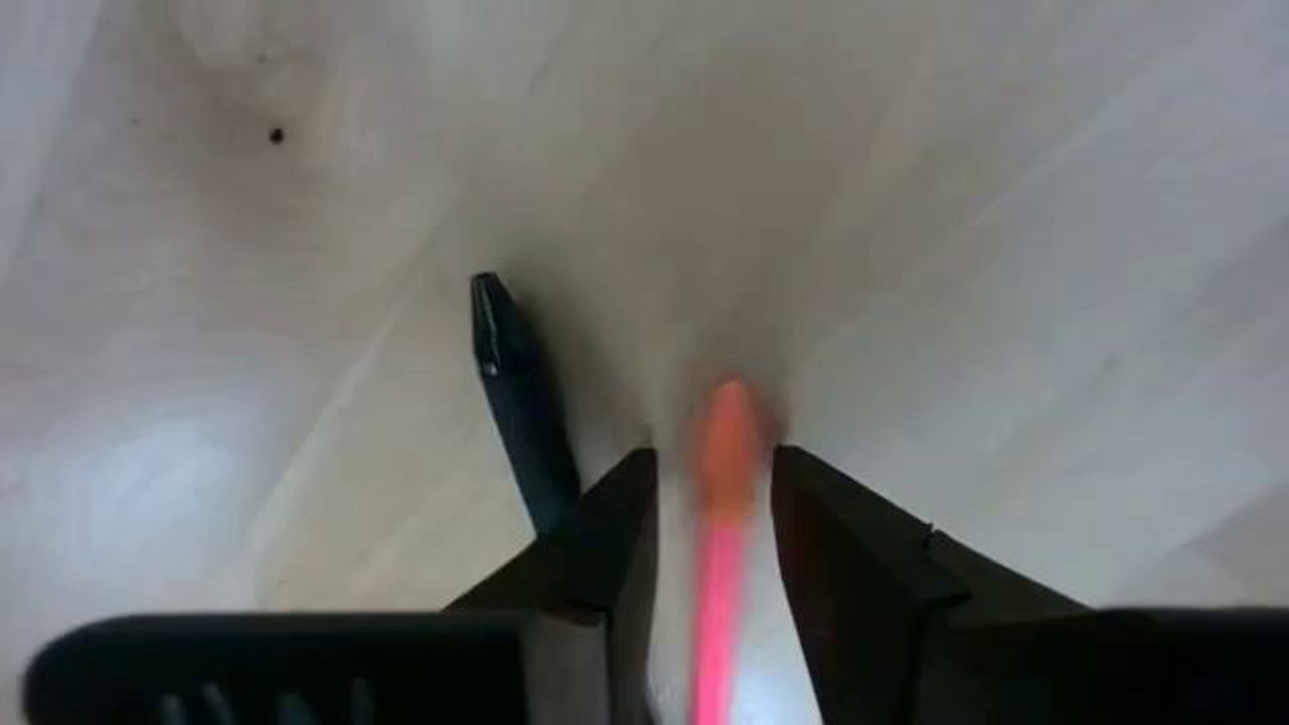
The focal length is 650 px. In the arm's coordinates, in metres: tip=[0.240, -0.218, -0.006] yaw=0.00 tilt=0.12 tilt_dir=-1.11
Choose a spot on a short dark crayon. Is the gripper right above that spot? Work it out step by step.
Short dark crayon: pixel (518, 403)
Where the gripper would land: (706, 462)
Gap right in the image: about -0.031 m
Gap up in the image: about 0.016 m
Image right, in the arm's axes = (cos(yaw), sin(yaw)) = (cos(0.00), sin(0.00)) = (1.000, 0.000)
Image up, in the arm's axes = (-sin(yaw), cos(yaw)) = (0.000, 1.000)
Move = gap right * image right + gap up * image up = -0.031 * (1.000, 0.000) + 0.016 * (0.000, 1.000) = (-0.031, 0.016) m
Goal = tip + move = (0.240, -0.218) + (-0.031, 0.016) = (0.209, -0.202) m
Distance to move = sqrt((-0.031)^2 + 0.016^2) = 0.035 m
Lined up (within 0.02 m)? 0.035 >= 0.02, so no
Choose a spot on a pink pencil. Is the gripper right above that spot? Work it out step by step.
Pink pencil: pixel (720, 528)
Where the gripper would land: (706, 462)
Gap right in the image: about 0.003 m
Gap up in the image: about -0.015 m
Image right, in the arm's axes = (cos(yaw), sin(yaw)) = (cos(0.00), sin(0.00)) = (1.000, 0.000)
Image up, in the arm's axes = (-sin(yaw), cos(yaw)) = (0.000, 1.000)
Move = gap right * image right + gap up * image up = 0.003 * (1.000, 0.000) + (-0.015) * (0.000, 1.000) = (0.003, -0.015) m
Goal = tip + move = (0.240, -0.218) + (0.003, -0.015) = (0.243, -0.233) m
Distance to move = sqrt(0.003^2 + (-0.015)^2) = 0.015 m
Lined up (within 0.02 m)? 0.015 < 0.02, so yes
